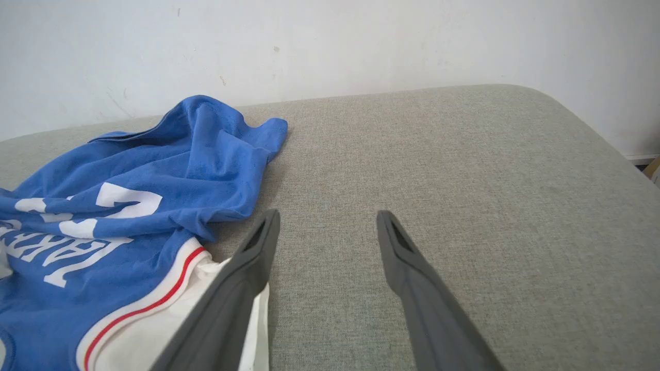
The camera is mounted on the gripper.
Q1. Work out whether the surface at column 184, row 113 or the surface at column 489, row 215 is the more distant one.
A1. surface at column 184, row 113

Q2. In terms of depth, which comes first from the camera: the surface at column 155, row 332 or the surface at column 139, row 241?
A2. surface at column 155, row 332

Q3. Guess how far the surface at column 593, row 239 is from the lens. Use cm. Digits only.
A3. 19.6

